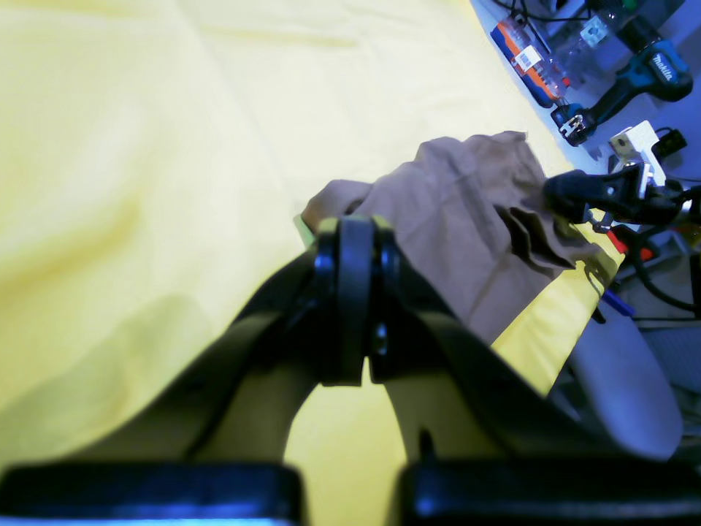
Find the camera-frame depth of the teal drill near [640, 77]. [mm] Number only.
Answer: 900
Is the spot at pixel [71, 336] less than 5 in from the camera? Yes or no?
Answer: no
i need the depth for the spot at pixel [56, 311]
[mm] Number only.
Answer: 163
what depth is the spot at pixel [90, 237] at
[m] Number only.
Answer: 0.18
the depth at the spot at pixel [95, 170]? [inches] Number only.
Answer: 8
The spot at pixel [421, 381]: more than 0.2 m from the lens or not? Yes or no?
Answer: no
